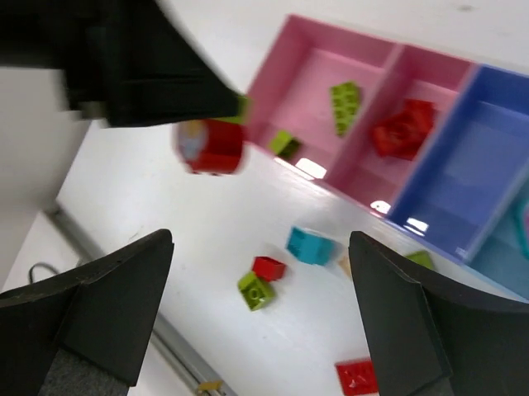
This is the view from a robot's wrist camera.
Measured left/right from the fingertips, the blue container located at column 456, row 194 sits 7.9 inches right.
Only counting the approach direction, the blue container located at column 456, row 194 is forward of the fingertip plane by 5.5 inches.
